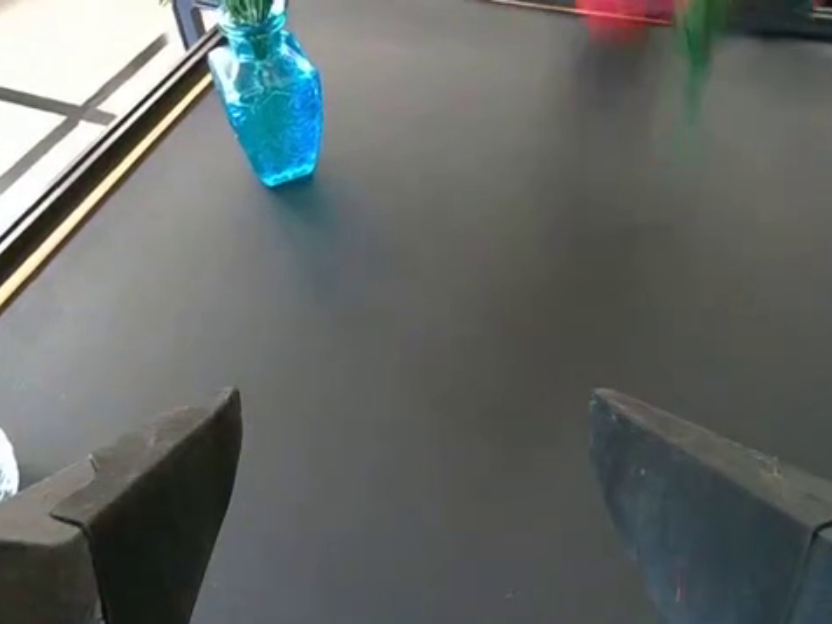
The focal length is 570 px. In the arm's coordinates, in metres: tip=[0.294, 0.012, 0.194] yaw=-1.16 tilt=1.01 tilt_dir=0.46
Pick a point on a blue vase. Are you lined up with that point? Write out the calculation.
Blue vase: at (266, 76)
Going straight down, the gripper lands at: (422, 621)
Offset right in the picture ≈ -0.090 m
Offset up in the picture ≈ 0.317 m
Picture right, in the arm's axes = (cos(yaw), sin(yaw)) = (cos(-1.16), sin(-1.16)) = (0.399, -0.917)
Picture up, in the arm's axes = (-sin(yaw), cos(yaw)) = (0.917, 0.399)
Move = offset right × picture right + offset up × picture up = -0.090 × (0.399, -0.917) + 0.317 × (0.917, 0.399) = (0.255, 0.209) m
New position = tip + move = (0.294, 0.012) + (0.255, 0.209) = (0.549, 0.221) m
Length of the move = √(0.255² + 0.209²) = 0.330 m
Lined up (within 0.02 m)? 0.330 ≥ 0.02, so no
